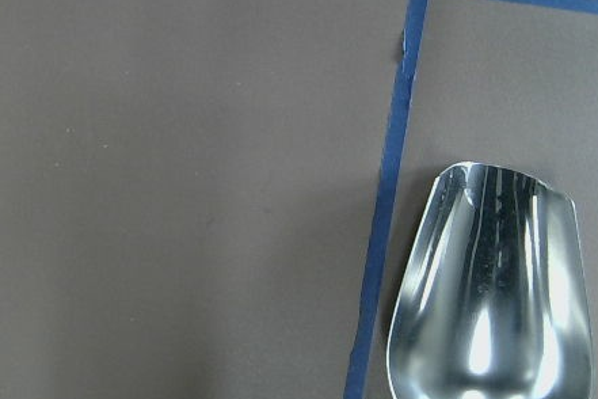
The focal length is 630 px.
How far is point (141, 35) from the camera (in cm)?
35.1
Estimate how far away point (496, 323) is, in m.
0.320
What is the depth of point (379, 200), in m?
0.341
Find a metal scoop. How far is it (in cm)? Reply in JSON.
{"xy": [491, 331], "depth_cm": 32.0}
